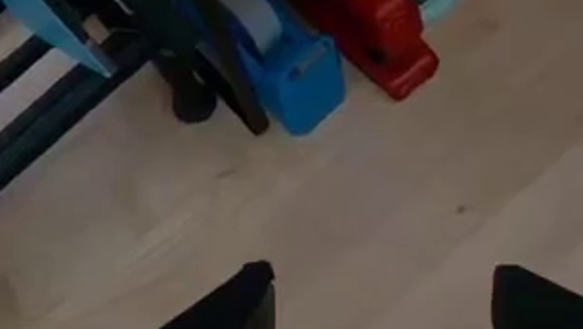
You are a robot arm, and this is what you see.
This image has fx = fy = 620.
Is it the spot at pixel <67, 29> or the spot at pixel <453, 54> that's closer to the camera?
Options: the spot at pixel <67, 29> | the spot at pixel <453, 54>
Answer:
the spot at pixel <67, 29>
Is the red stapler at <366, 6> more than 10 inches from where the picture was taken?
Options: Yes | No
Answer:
Yes
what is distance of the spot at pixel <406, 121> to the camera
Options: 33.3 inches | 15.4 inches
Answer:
15.4 inches
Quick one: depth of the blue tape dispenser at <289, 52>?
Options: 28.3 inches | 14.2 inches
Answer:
14.2 inches
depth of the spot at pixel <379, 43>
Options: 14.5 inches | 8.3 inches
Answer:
14.5 inches
